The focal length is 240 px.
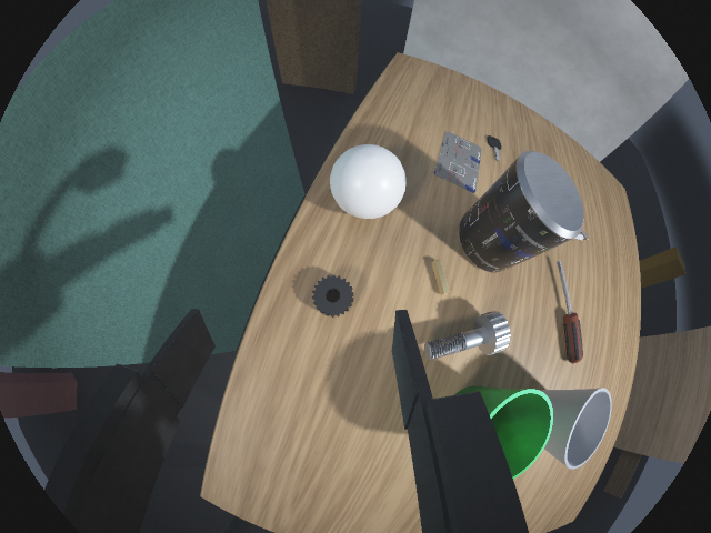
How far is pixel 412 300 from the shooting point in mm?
210

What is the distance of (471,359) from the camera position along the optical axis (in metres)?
0.197

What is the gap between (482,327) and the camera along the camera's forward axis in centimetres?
18.6

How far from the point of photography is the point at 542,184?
0.399 feet

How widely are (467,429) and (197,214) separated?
0.582 meters

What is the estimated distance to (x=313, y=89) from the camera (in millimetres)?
1308

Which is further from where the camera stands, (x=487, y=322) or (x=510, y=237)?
(x=487, y=322)

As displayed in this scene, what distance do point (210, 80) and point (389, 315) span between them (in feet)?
1.686

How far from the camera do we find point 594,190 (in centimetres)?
27.2

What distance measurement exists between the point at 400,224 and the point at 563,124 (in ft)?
2.121

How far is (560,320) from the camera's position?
20.9 centimetres

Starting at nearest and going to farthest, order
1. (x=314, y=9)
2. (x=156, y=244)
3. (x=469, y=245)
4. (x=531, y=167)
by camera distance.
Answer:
(x=531, y=167) → (x=469, y=245) → (x=156, y=244) → (x=314, y=9)

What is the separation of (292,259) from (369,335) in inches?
3.85

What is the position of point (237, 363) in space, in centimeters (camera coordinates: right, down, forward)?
(-10.8, 8.9, 18.8)

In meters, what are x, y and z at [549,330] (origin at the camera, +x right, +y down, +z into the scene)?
(0.225, 0.074, 0.206)

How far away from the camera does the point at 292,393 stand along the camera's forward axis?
184 mm
